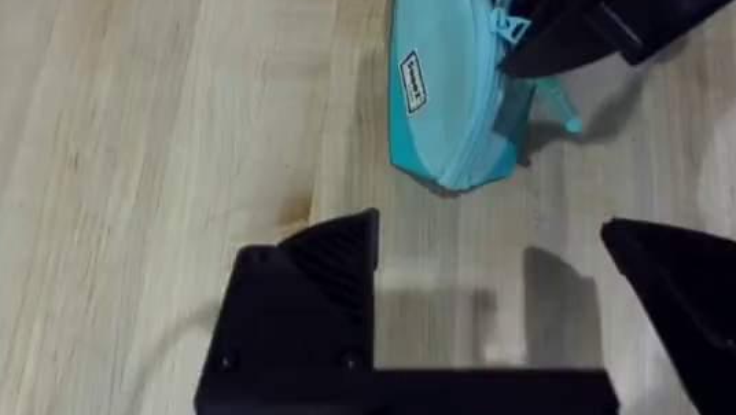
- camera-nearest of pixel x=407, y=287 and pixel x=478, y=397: pixel x=478, y=397
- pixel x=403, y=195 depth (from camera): 0.312 m
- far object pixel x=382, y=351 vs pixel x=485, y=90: pixel x=382, y=351
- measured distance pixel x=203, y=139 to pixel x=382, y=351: 0.171 m
